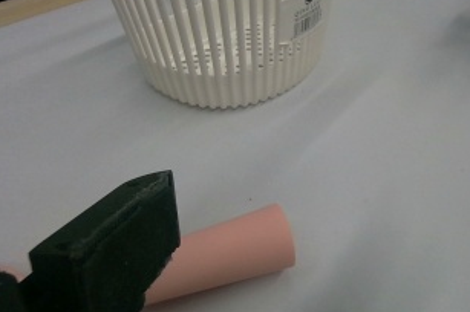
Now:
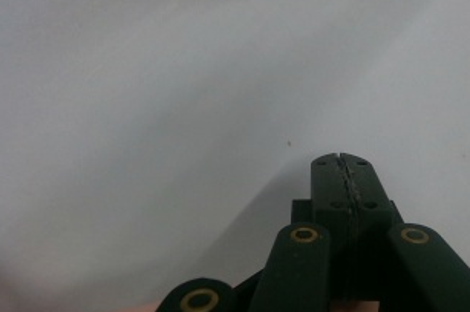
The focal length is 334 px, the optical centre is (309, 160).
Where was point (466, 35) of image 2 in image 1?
[365, 134]
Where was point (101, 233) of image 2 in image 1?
hidden
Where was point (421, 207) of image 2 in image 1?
[340, 236]
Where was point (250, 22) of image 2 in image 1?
[226, 132]
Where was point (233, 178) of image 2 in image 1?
[212, 223]
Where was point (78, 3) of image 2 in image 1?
[116, 126]
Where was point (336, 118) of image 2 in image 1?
[281, 185]
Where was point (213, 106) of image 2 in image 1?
[201, 181]
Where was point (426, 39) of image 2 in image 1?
[340, 137]
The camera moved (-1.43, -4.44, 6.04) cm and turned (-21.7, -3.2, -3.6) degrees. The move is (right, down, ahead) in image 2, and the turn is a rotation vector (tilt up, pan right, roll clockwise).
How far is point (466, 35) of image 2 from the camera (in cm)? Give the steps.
Match in image 1: (365, 134)
Lens distortion: small
With the camera's turn undone = (365, 134) rotated by (21.7, 3.2, 3.6) degrees = (398, 0)
Disparity in x = 398 - 466 = -68 px
Pixels from centre = 398 - 309 = 89 px
Depth = (focal length · move right - pixels from centre · move ahead) / disparity = (334 · (-1.43) - 89 · 6.04) / (-68) = (-477.62 - 537.56) / (-68) = -1015.18 / (-68) = 14.9 cm
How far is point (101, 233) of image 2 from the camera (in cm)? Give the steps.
Match in image 1: hidden, so can't triangulate
Estimated depth ≈ 11.0 cm
